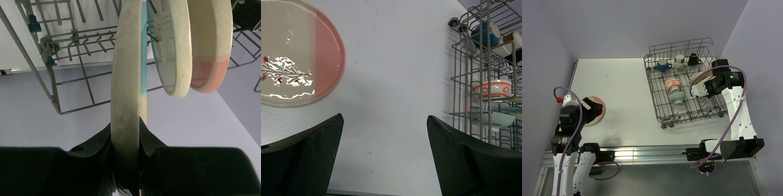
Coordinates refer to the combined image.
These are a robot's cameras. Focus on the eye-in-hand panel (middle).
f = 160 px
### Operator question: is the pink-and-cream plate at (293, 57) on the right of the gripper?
no

